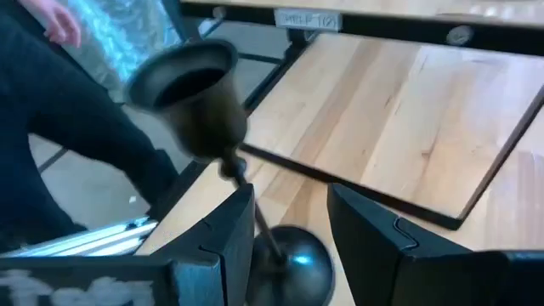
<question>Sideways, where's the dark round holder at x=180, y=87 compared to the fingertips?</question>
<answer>3.8 cm left, roughly.</answer>
